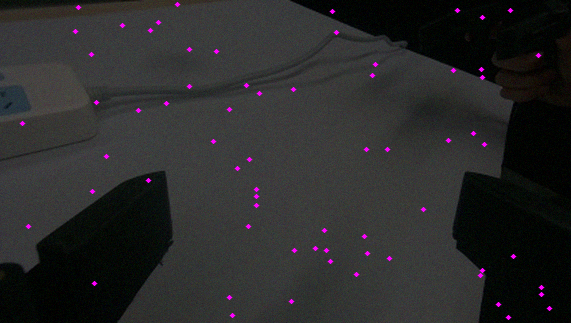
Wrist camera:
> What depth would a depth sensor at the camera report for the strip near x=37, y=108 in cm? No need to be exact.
19
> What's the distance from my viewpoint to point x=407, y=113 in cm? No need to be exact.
35
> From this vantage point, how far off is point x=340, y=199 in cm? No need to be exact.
22
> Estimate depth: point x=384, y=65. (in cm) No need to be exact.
45
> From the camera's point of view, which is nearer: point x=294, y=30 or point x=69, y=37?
point x=69, y=37
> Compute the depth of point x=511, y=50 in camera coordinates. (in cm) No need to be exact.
22
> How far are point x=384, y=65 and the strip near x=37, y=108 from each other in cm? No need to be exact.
42
